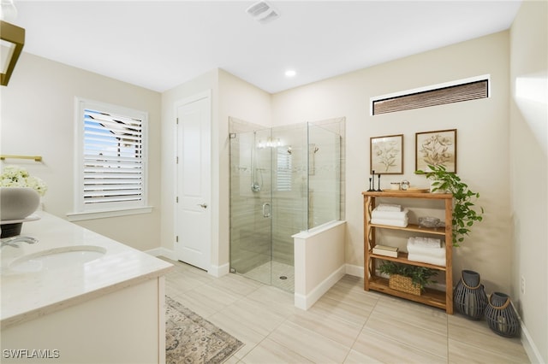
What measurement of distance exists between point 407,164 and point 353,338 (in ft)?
6.46

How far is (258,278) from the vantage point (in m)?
3.01

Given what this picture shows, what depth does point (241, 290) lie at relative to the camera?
2.72m

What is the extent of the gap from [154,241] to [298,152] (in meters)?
2.82

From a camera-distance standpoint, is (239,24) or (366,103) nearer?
(239,24)

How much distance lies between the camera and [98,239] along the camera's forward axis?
141 cm

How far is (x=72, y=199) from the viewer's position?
9.87 ft

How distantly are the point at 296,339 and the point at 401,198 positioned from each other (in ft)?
6.48

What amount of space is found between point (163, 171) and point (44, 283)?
326 cm

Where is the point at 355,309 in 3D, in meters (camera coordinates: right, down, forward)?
(0.81, 1.28, 2.32)

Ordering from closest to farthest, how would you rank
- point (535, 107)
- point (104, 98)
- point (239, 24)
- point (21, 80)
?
point (535, 107)
point (239, 24)
point (21, 80)
point (104, 98)

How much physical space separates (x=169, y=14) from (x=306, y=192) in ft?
7.15

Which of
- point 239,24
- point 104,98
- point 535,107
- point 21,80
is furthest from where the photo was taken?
point 104,98

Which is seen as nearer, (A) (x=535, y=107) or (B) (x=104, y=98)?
(A) (x=535, y=107)

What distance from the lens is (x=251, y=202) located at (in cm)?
325

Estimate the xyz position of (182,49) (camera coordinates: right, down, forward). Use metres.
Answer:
(-1.03, -1.51, 2.64)

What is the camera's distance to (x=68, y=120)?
2961mm

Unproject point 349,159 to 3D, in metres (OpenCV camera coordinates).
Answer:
(1.03, -0.31, 3.17)

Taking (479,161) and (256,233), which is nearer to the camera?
(479,161)

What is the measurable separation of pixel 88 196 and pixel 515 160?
4.82 metres

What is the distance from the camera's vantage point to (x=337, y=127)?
129 inches

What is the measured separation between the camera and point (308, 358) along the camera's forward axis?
1694 millimetres

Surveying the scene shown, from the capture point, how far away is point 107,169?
3.32m
